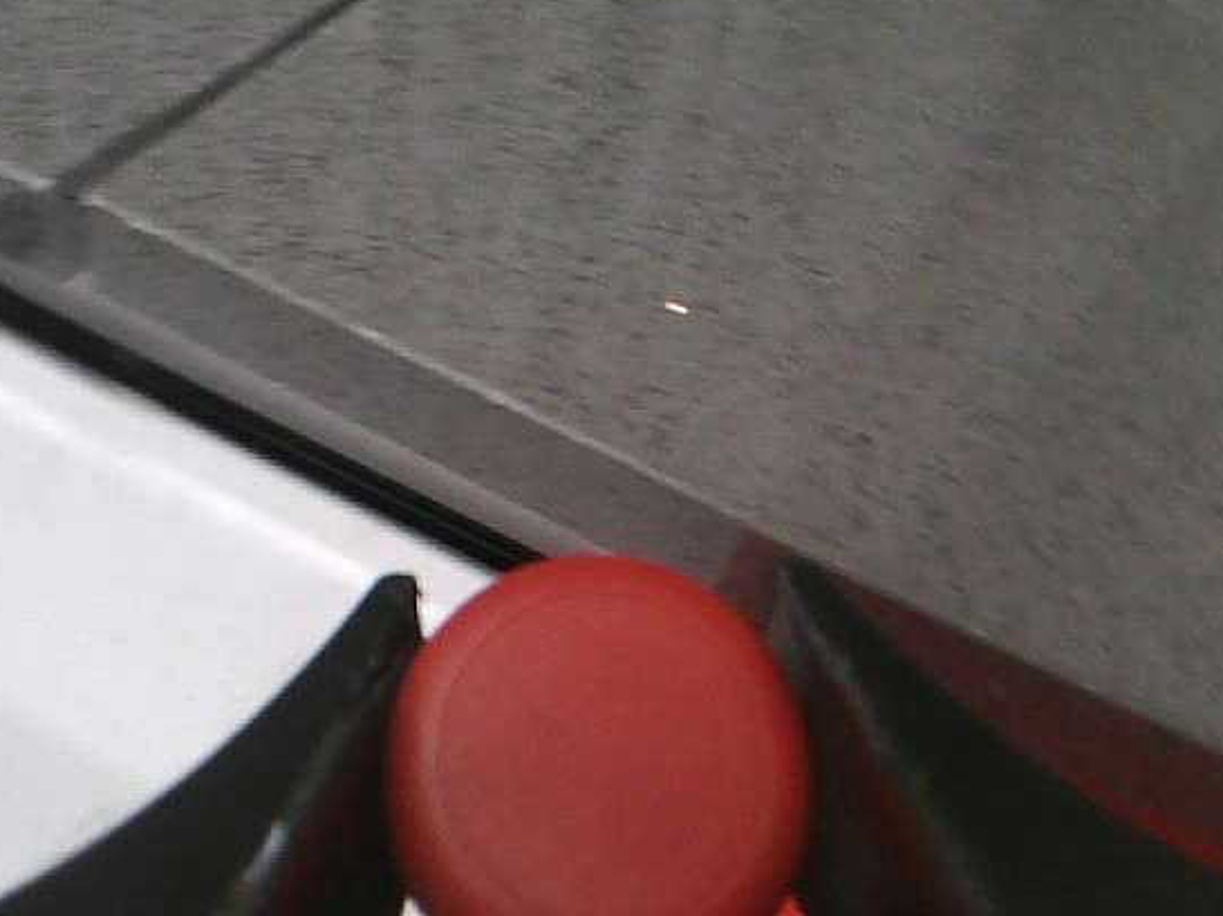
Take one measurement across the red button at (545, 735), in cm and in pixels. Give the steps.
Real span ≈ 3.4 cm
Edges: (393, 735), (805, 735)
Span in the image = 805 - 393 = 412 px
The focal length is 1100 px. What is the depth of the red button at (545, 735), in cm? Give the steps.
Distance = focal length × real span / span in the image = 1100 × 3.4 / 412 = 9.1 cm
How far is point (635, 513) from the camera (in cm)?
30.2
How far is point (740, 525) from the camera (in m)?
0.286
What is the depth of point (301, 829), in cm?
7.1
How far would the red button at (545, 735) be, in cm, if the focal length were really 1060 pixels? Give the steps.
Distance = focal length × real span / span in the image = 1060 × 3.4 / 412 = 8.7 cm
